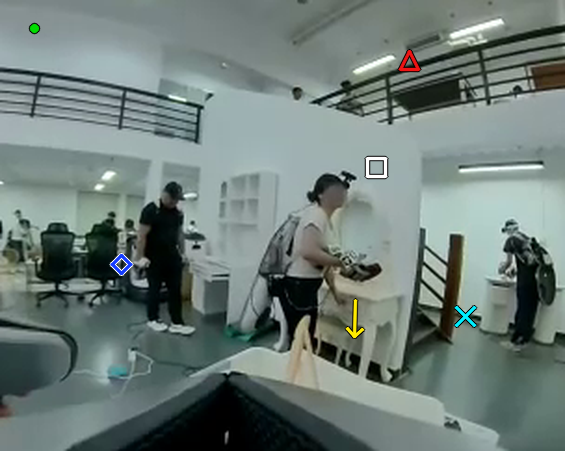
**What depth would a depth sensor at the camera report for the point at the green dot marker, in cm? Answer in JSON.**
{"estimate_cm": 308}

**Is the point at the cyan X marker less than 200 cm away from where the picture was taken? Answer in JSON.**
{"estimate": false}

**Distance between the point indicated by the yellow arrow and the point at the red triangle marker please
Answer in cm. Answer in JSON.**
{"estimate_cm": 663}

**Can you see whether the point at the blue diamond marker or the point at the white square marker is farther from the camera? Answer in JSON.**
{"estimate": "point at the blue diamond marker"}

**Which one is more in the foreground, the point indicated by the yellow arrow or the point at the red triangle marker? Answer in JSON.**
{"estimate": "point indicated by the yellow arrow"}

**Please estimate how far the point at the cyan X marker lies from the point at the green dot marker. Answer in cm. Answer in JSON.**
{"estimate_cm": 854}

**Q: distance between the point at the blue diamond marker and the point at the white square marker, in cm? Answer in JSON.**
{"estimate_cm": 372}

